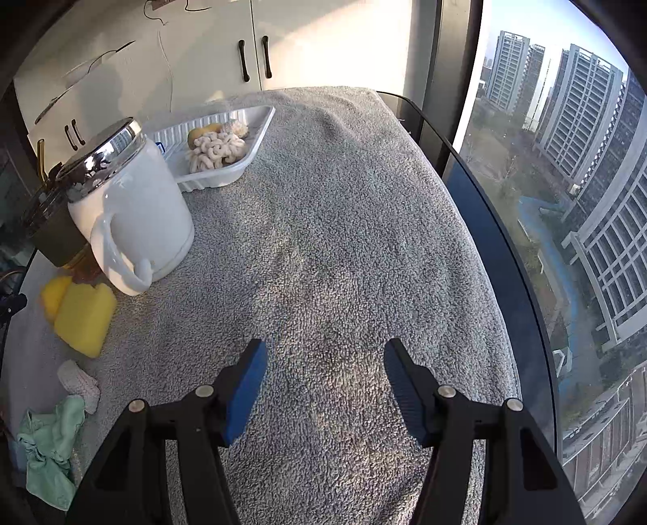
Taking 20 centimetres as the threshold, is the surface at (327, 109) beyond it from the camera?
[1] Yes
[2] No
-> 1
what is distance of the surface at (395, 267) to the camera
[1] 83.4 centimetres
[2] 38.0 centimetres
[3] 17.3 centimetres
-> 3
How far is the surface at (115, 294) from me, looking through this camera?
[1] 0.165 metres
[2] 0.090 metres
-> 1
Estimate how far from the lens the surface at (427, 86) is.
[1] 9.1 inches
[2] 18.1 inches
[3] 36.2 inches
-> 2
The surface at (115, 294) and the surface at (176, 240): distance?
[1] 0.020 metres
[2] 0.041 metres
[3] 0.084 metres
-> 3
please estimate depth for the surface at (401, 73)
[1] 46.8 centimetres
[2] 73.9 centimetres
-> 1
